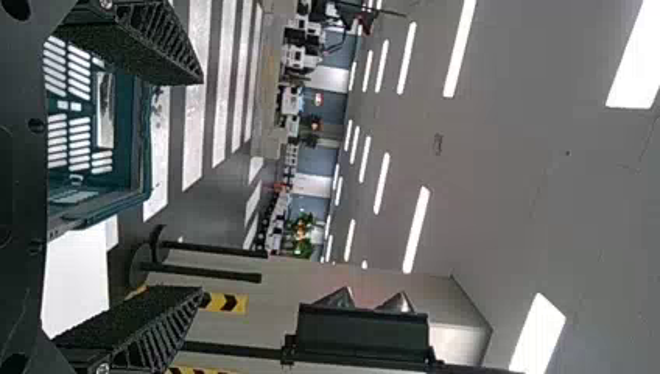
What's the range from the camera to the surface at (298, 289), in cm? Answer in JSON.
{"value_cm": 278.8}
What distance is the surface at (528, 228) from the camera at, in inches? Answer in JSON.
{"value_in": 92.7}
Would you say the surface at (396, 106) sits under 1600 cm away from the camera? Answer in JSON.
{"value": true}
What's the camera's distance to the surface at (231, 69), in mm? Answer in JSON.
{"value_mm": 4258}
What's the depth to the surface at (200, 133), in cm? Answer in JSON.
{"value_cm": 338.4}
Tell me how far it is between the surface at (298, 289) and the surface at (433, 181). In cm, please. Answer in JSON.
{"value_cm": 227.7}
